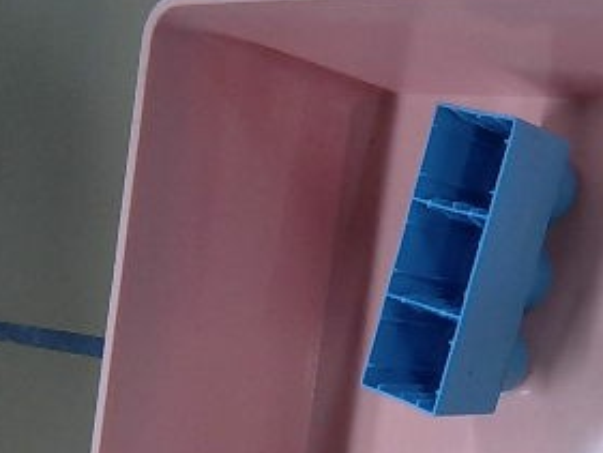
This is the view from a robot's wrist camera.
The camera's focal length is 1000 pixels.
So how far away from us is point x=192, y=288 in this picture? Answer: 36.5 centimetres, roughly.
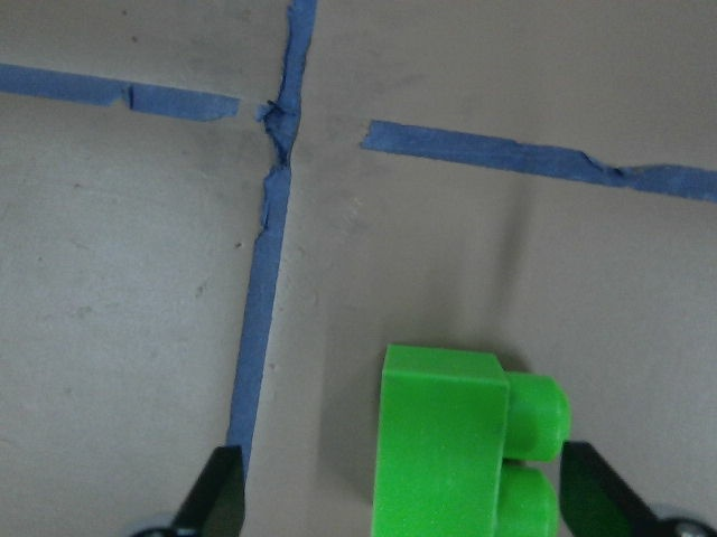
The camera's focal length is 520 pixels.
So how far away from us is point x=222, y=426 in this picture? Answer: 19.6 centimetres, roughly.
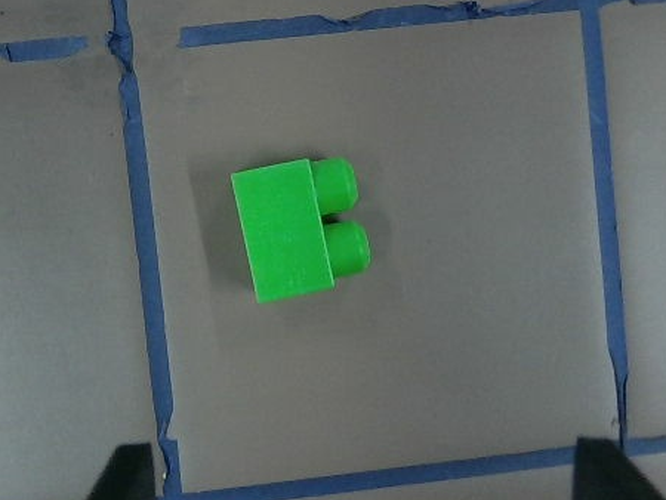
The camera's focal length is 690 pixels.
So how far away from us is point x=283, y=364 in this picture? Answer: 36.0 centimetres, roughly.
